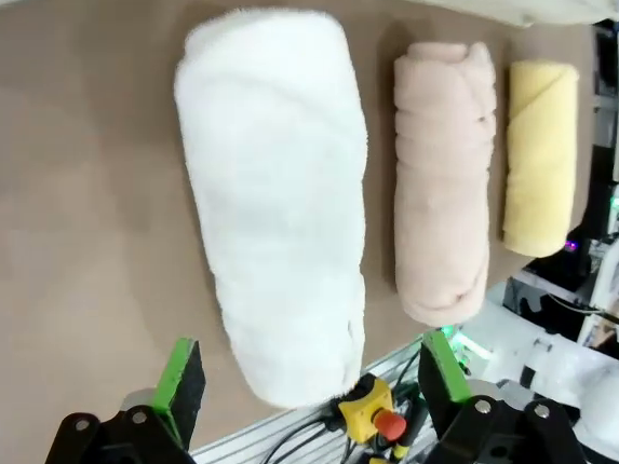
[request] Need depth of the spot at pixel <170, 453> from the camera. Round it.
[reply] Roughly 8 cm.
[request] Work out how far the white towel near <273, 186> is from the camera's viewpoint. Round it.
[reply] Roughly 16 cm.
[request] Does the spot at pixel <61, 183> appear deeper in the image than the spot at pixel <436, 177>? (yes/no)
[reply] No.
